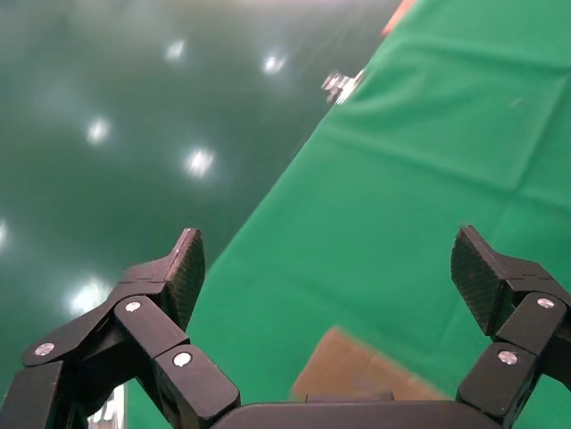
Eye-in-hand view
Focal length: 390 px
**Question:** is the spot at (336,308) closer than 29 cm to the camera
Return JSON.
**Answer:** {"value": false}

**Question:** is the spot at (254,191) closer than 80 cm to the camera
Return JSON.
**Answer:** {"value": true}

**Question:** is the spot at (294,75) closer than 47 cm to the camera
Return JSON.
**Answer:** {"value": false}

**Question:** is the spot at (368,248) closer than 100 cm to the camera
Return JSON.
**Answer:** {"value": true}

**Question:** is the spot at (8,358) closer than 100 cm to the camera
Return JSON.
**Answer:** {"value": true}

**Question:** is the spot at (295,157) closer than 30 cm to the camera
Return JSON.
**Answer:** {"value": false}

